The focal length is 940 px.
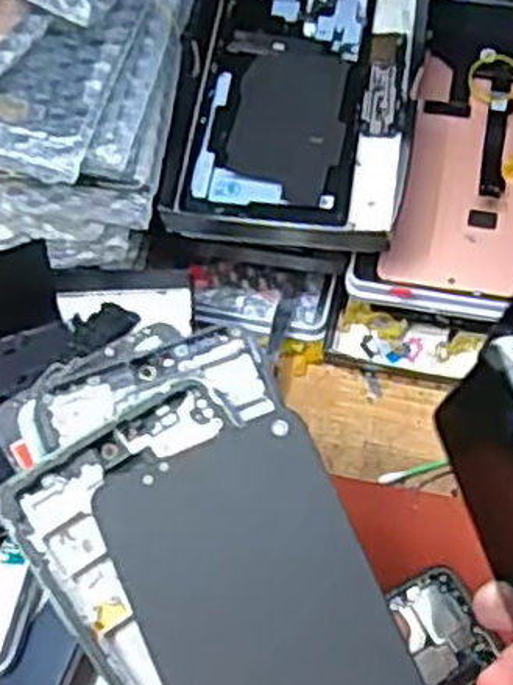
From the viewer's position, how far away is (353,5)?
0.477 meters

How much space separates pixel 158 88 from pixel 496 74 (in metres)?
0.176

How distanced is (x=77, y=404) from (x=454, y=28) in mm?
302

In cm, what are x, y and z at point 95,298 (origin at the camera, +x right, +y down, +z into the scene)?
(-7.4, -2.0, 46.0)

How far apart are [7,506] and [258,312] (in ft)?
0.689

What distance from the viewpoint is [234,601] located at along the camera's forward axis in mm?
281

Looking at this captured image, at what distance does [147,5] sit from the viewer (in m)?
0.426

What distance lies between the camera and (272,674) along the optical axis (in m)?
0.274

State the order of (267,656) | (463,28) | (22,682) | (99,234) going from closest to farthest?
(267,656) < (22,682) < (99,234) < (463,28)

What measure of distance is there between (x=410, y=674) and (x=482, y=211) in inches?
9.80

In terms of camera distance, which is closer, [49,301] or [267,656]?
[267,656]

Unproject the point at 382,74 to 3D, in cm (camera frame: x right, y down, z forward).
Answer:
(6.1, -12.8, 45.7)

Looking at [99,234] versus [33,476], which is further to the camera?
[99,234]

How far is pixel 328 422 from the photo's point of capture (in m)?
0.461

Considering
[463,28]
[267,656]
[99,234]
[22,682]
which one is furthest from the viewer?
[463,28]

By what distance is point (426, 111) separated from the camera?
479 millimetres

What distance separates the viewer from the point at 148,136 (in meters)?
0.425

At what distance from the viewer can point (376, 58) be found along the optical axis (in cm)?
46.2

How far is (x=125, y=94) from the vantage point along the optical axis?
1.343 ft

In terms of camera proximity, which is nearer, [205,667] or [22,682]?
[205,667]

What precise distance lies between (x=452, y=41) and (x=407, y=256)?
12.7cm

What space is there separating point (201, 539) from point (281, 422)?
44 mm

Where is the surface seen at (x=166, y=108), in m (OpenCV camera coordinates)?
(-0.038, -0.102, 0.428)
